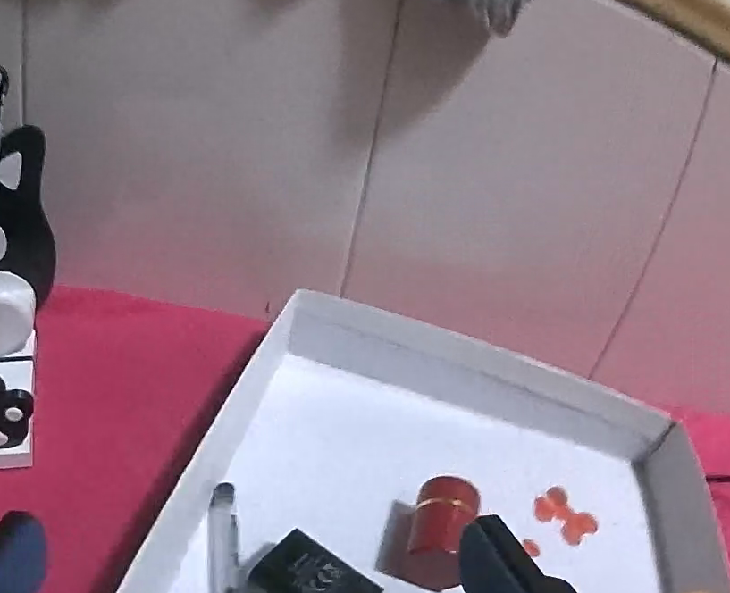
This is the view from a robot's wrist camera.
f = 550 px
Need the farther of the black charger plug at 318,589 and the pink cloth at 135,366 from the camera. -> The pink cloth
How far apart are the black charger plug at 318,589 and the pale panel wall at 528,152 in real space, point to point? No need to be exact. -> 25 centimeters
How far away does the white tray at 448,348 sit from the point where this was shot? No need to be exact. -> 30 centimeters
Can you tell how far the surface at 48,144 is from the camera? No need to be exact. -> 27 centimeters
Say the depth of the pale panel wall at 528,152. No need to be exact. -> 30 centimeters
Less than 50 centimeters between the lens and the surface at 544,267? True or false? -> True
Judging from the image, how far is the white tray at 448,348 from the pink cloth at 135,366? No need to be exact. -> 17 centimeters
